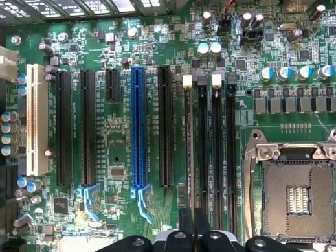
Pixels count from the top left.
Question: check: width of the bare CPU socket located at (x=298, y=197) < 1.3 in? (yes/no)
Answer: No

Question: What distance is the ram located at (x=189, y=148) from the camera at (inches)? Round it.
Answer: 8 in

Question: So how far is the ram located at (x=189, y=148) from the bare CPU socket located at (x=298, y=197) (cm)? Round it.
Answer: 9 cm

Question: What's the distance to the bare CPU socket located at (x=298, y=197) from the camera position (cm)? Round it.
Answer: 18 cm

